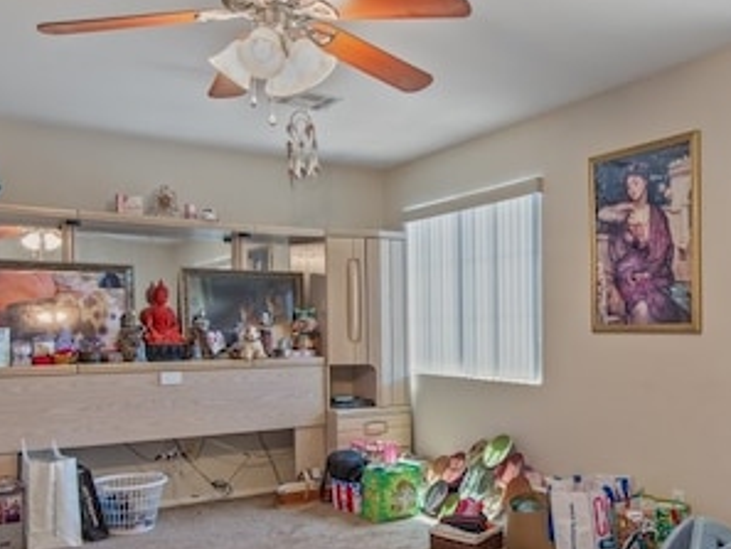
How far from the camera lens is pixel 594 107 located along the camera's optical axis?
4.18 metres

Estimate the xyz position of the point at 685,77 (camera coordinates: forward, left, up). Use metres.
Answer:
(3.65, -1.55, 0.95)

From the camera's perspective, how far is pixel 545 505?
3.57m

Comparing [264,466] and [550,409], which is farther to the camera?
[264,466]

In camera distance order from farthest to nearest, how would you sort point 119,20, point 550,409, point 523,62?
point 550,409
point 523,62
point 119,20

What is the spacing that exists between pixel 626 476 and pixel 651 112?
187 cm

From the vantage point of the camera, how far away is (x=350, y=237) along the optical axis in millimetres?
5561

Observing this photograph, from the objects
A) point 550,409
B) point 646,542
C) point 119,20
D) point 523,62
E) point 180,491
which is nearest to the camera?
point 119,20

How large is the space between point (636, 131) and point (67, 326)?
3.53 meters

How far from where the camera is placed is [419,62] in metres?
3.76

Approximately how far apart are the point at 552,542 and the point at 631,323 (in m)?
1.20

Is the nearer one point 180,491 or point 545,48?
point 545,48

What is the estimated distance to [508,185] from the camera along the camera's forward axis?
4758mm

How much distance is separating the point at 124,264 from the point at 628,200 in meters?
3.15

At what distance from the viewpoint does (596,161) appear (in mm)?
4130

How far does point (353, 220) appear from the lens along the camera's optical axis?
19.9ft

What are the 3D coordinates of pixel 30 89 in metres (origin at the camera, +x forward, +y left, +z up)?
(4.32, 1.72, 0.94)

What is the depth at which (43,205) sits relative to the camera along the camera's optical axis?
16.2 feet

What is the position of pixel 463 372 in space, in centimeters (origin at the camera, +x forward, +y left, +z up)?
(515, -69, -68)

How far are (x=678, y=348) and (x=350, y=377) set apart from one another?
9.30 feet

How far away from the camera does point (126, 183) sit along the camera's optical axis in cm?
522

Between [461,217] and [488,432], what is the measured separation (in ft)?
4.86
